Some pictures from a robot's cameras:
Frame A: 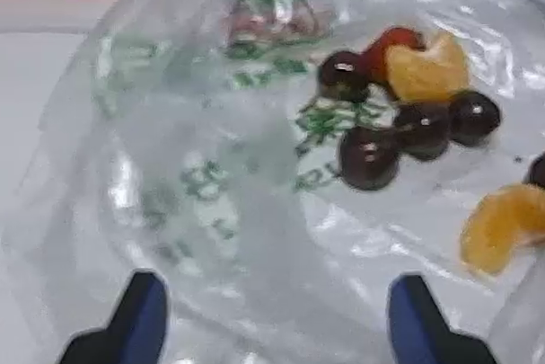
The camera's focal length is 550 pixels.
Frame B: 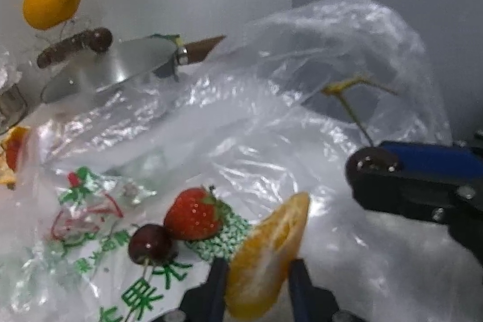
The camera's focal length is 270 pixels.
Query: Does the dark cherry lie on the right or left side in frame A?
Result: right
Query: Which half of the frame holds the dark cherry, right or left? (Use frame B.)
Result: left
